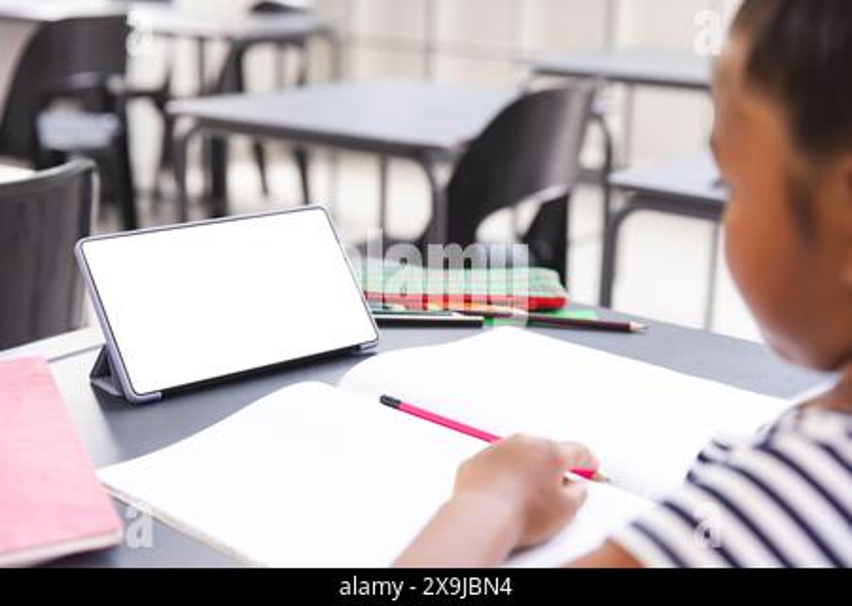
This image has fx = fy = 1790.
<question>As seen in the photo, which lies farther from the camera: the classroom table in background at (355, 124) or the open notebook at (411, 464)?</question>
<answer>The classroom table in background.</answer>
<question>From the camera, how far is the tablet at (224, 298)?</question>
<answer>1.28m.</answer>
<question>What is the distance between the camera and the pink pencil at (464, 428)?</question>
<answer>1.19m.</answer>
